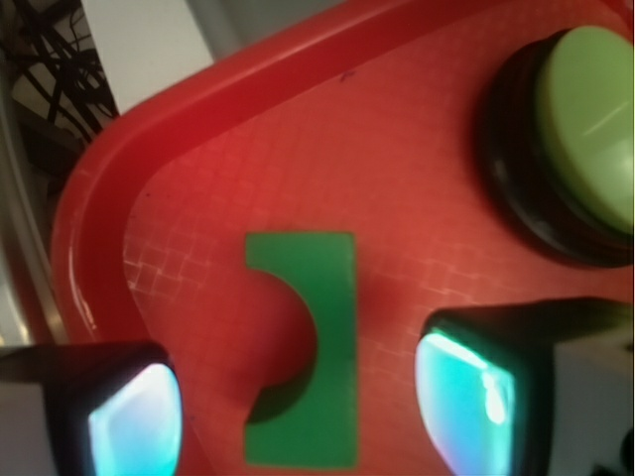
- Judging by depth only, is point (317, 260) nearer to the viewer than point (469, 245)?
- Yes.
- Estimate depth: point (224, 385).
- 10.2 cm.
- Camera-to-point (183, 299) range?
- 10.5 cm.
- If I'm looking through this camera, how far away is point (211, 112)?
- 10.4 cm.
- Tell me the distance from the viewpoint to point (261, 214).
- 10.8 cm.
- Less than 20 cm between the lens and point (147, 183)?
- Yes.
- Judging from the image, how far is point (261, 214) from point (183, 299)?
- 3.8 cm.
